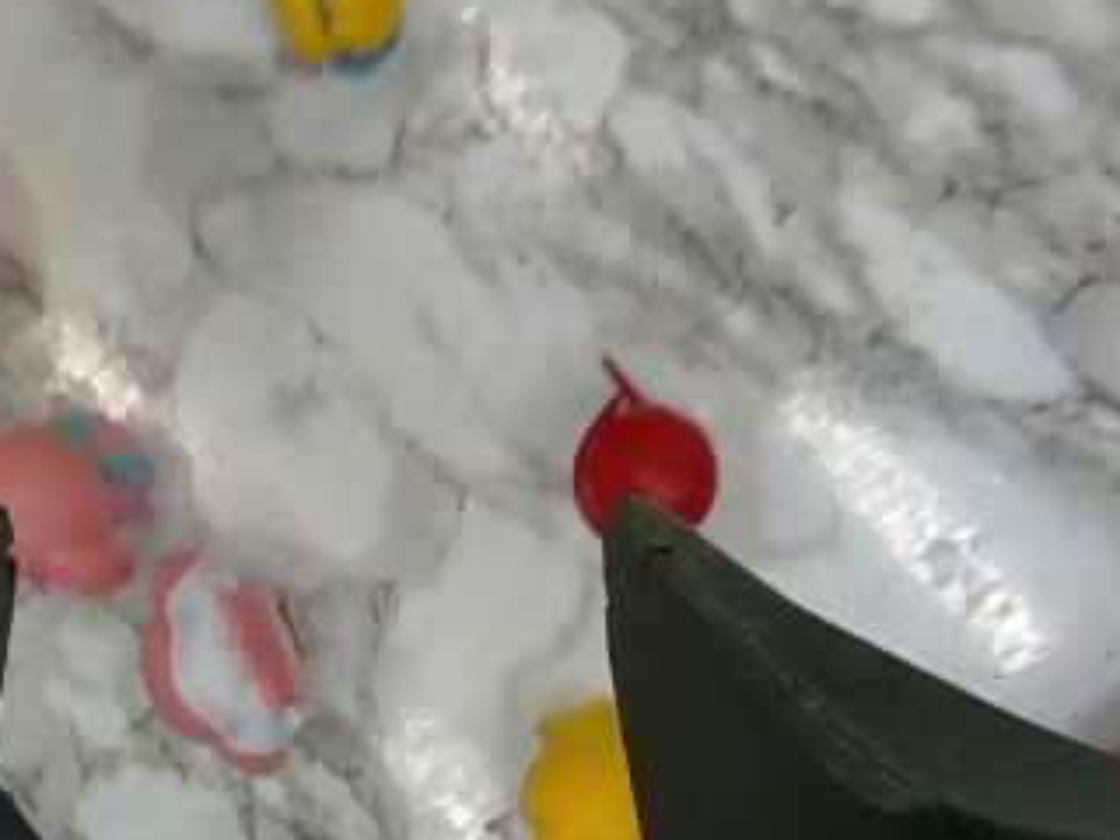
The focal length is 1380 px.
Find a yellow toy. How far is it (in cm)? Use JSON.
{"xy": [337, 1], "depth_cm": 33.5}
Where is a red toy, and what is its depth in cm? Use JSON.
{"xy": [642, 449], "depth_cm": 32.8}
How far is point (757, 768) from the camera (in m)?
0.09
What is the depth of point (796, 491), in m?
0.37
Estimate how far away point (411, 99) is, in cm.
38.4
